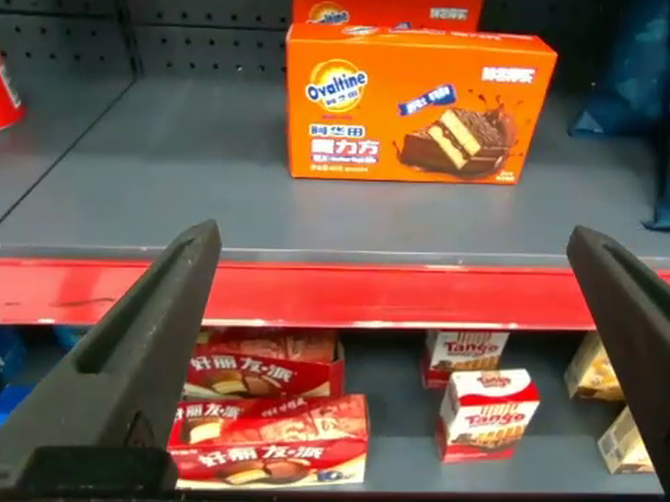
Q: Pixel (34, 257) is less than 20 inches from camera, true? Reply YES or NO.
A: YES.
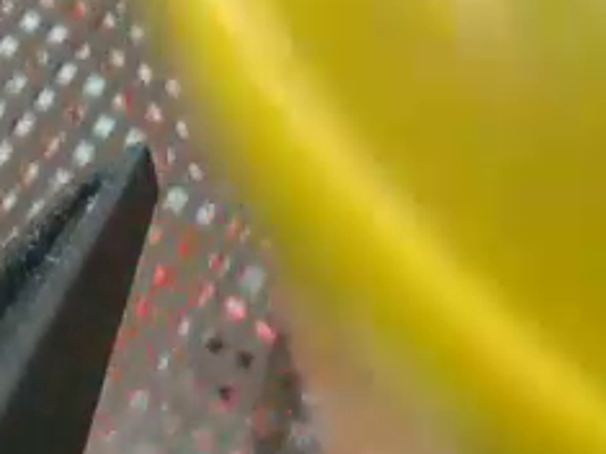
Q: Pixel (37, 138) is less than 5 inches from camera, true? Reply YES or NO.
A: NO.
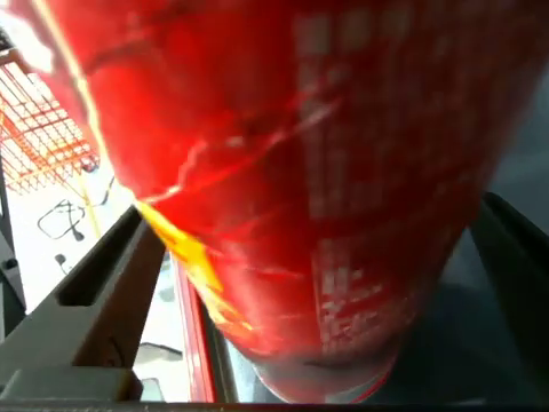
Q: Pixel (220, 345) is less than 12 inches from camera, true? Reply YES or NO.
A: YES.
